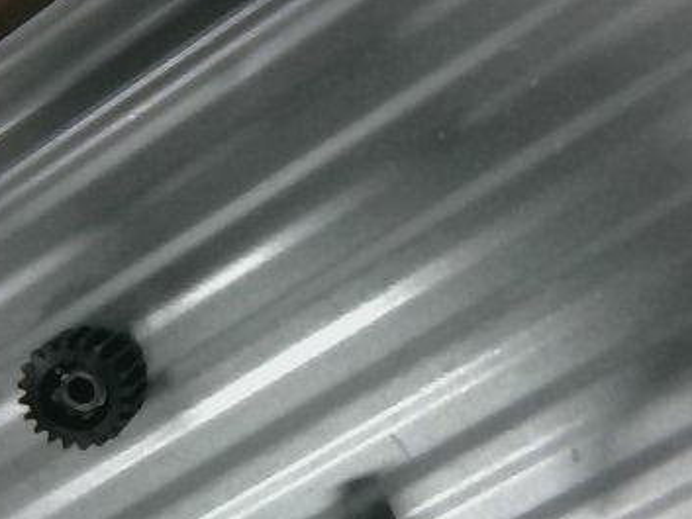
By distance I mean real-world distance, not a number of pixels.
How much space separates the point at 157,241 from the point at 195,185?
1.3cm

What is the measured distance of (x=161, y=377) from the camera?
172 mm

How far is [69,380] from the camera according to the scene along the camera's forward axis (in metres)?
0.162

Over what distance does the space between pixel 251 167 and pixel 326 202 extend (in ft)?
0.049

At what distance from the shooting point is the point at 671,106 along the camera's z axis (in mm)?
160

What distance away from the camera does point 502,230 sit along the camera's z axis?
0.164 m

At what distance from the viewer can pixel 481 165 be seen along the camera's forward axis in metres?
0.163

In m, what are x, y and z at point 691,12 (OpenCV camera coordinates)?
(0.058, -0.042, 0.157)

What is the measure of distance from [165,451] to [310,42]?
8.1cm

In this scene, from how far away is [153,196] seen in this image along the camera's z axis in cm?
16.7

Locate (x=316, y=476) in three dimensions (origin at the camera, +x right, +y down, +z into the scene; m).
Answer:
(-0.006, 0.042, 0.172)

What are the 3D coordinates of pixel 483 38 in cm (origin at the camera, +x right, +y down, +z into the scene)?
(2.4, -3.8, 16.0)

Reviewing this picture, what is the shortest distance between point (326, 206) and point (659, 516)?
8.4 cm

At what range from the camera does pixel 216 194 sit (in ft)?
0.547

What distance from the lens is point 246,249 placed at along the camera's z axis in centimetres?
16.8

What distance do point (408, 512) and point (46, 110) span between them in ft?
0.330

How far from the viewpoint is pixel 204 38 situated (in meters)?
0.163
